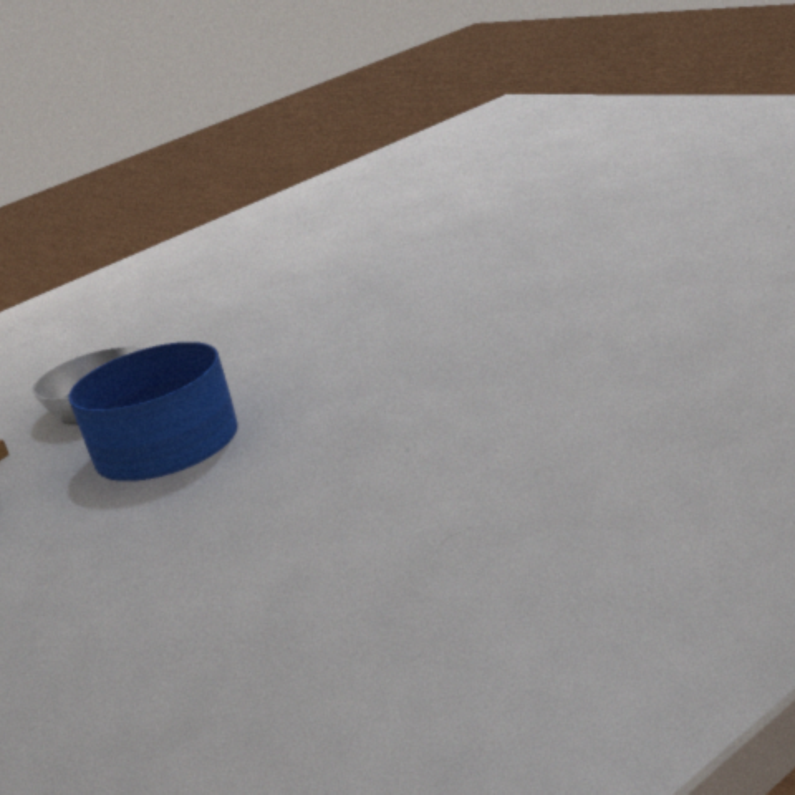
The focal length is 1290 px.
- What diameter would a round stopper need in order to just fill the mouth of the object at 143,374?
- 3.4 in
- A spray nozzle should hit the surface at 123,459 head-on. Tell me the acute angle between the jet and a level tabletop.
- 2°
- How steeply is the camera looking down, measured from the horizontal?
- 24°
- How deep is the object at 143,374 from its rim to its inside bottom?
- 1.6 in
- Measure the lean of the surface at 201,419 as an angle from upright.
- 1°
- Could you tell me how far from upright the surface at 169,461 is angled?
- 2°
